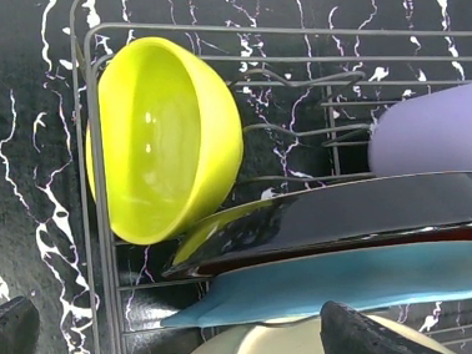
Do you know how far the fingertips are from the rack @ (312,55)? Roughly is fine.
31cm
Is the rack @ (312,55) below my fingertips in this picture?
no
